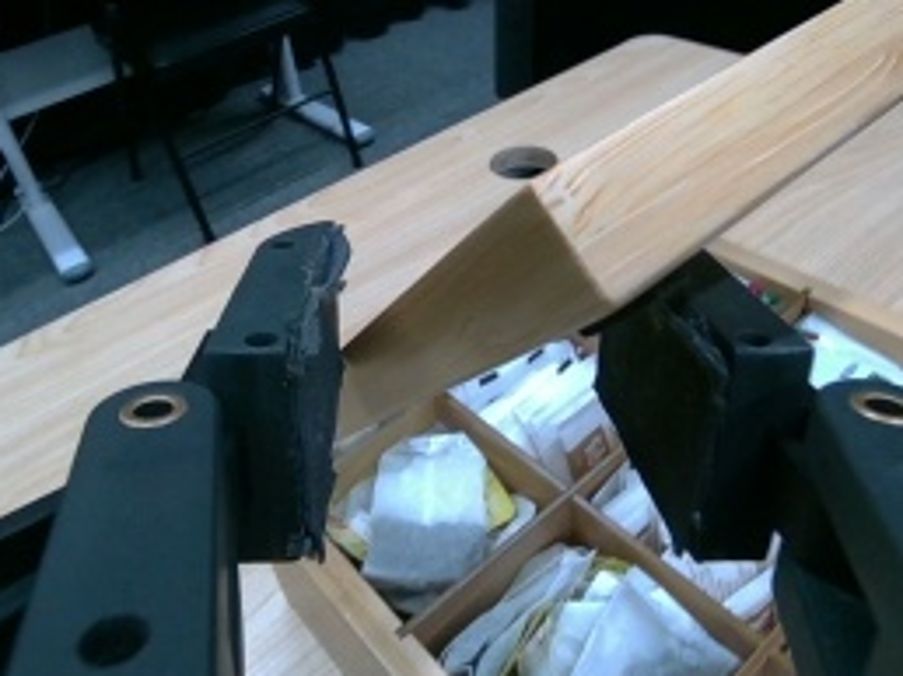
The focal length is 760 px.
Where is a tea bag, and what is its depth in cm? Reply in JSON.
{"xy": [428, 520], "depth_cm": 25.2}
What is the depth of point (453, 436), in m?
0.274
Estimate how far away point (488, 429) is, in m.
0.270
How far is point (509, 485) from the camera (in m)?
0.265
